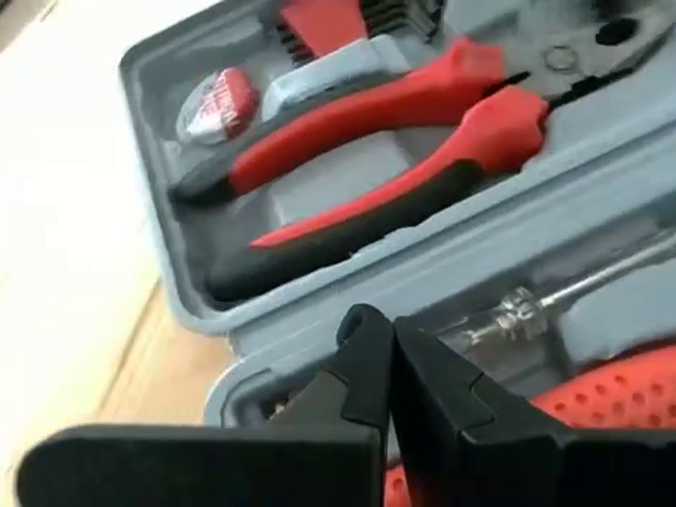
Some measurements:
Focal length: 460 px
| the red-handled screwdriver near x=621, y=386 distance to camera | 0.098 m. |
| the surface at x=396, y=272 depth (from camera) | 0.116 m. |
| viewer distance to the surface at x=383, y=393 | 0.068 m. |
